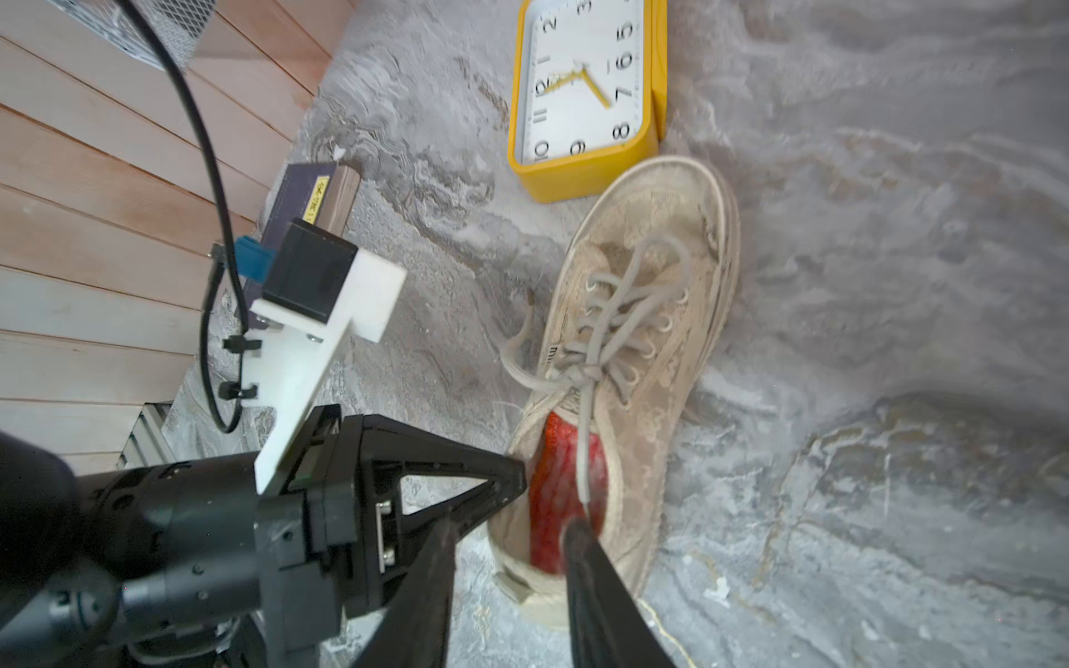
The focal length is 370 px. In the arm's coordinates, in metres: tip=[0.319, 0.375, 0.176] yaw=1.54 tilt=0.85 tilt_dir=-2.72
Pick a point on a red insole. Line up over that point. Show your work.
Red insole: at (550, 480)
Spot straight below the gripper: (599, 500)
Offset right in the picture ≈ -0.023 m
Offset up in the picture ≈ 0.007 m
Picture right, in the arm's axes = (cos(yaw), sin(yaw)) = (cos(1.54), sin(1.54)) = (0.031, 1.000)
Picture up, in the arm's axes = (-sin(yaw), cos(yaw)) = (-1.000, 0.031)
Move = offset right × picture right + offset up × picture up = -0.023 × (0.031, 1.000) + 0.007 × (-1.000, 0.031) = (-0.008, -0.023) m
Target = tip + move = (0.319, 0.375) + (-0.008, -0.023) = (0.311, 0.352) m
Distance to move = √((-0.008)² + (-0.023)²) = 0.024 m
Lined up to begin with (within 0.02 m)? 0.024 ≥ 0.02, so no
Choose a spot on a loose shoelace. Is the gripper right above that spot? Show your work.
Loose shoelace: at (584, 440)
Spot straight below the gripper: (599, 500)
Offset right in the picture ≈ -0.002 m
Offset up in the picture ≈ 0.024 m
Picture right, in the arm's axes = (cos(yaw), sin(yaw)) = (cos(1.54), sin(1.54)) = (0.031, 1.000)
Picture up, in the arm's axes = (-sin(yaw), cos(yaw)) = (-1.000, 0.031)
Move = offset right × picture right + offset up × picture up = -0.002 × (0.031, 1.000) + 0.024 × (-1.000, 0.031) = (-0.024, -0.001) m
Target = tip + move = (0.319, 0.375) + (-0.024, -0.001) = (0.295, 0.374) m
Distance to move = √((-0.024)² + (-0.001)²) = 0.024 m
Lined up (within 0.02 m)? 0.024 ≥ 0.02, so no
